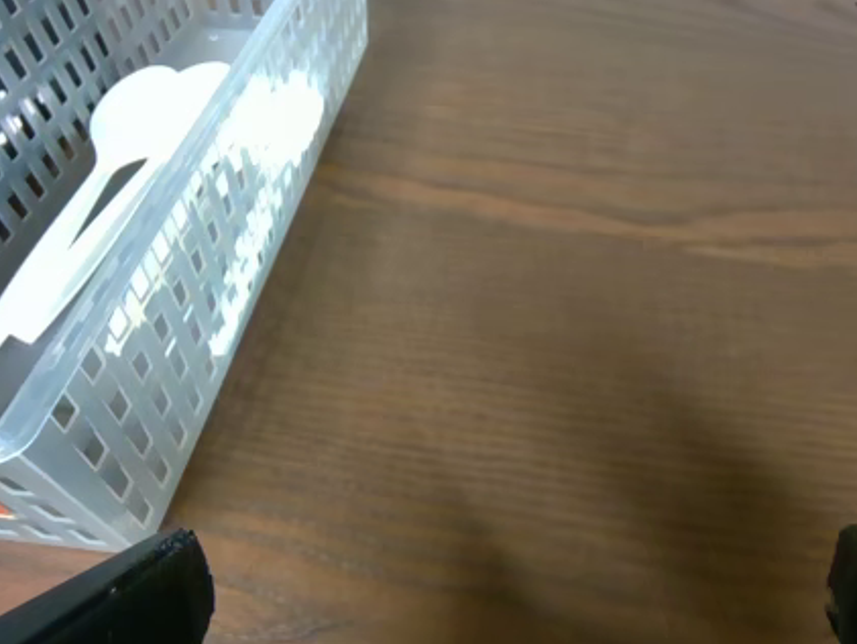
- finger-to-white slotted container at [53, 422] gap: 0.105 metres.
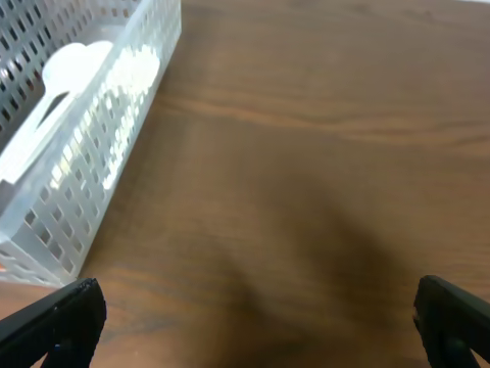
- finger-to-white slotted container at [12, 231] gap: 0.105 metres.
